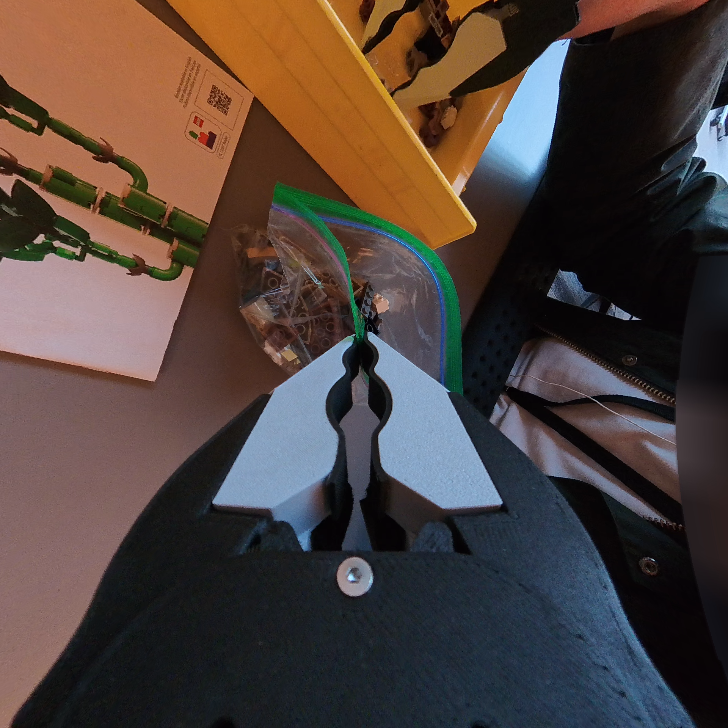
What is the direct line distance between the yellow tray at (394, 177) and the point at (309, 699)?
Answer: 225 millimetres
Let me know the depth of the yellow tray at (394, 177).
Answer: 194 millimetres
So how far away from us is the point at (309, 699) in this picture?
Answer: 39 millimetres
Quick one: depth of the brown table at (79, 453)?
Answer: 181 millimetres
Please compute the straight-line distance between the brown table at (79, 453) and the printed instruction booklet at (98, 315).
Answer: 83 millimetres
